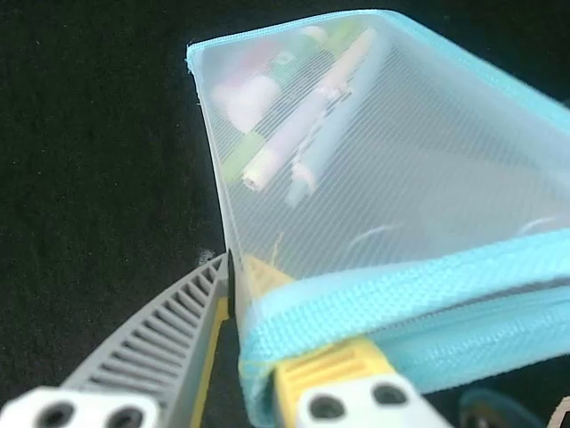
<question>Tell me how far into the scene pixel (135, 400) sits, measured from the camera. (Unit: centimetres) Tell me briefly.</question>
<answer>7.3 centimeters, roughly.</answer>
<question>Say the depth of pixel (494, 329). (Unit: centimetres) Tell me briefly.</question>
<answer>Estimated at 10.1 centimeters.</answer>
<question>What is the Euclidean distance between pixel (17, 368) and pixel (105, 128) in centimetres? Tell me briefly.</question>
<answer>It's about 16.2 centimeters.</answer>
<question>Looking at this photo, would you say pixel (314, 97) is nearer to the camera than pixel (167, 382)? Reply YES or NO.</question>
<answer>NO</answer>
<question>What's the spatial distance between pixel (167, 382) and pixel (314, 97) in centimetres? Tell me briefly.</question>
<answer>Around 18.2 centimeters.</answer>
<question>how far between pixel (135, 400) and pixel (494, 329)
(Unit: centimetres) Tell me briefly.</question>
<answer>Around 8.5 centimeters, point to point.</answer>
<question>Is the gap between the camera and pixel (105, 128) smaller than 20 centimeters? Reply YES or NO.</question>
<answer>NO</answer>
